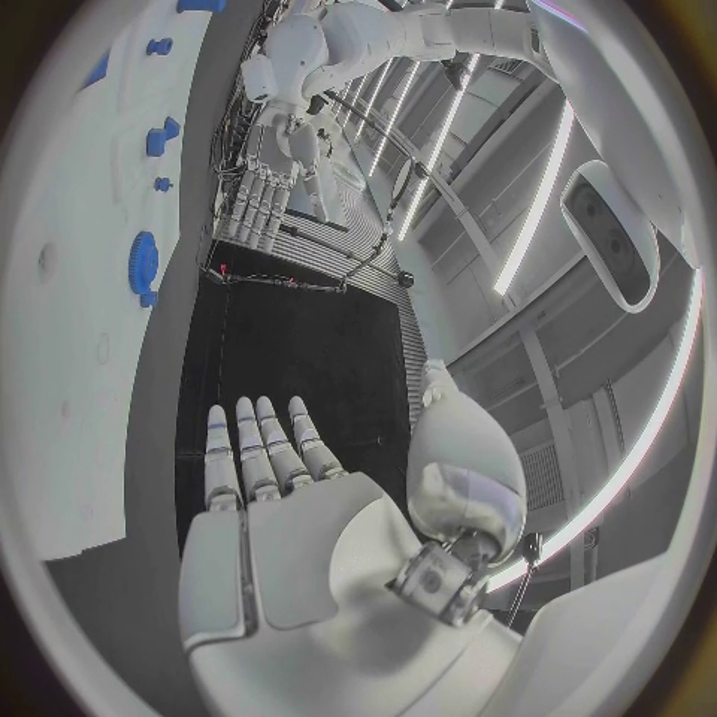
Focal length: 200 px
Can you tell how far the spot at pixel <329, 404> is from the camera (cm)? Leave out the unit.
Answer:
103.3
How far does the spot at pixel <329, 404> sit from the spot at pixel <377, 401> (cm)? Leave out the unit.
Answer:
34.4
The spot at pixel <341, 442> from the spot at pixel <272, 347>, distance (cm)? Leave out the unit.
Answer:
51.8
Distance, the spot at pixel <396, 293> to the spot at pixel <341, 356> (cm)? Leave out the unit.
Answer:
92.3
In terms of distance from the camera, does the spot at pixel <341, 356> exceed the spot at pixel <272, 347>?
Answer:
yes
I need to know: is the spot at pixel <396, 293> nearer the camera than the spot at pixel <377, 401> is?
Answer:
no
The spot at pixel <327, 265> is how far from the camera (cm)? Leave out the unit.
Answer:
108.7
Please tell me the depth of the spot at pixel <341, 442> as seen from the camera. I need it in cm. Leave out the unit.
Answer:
101.3
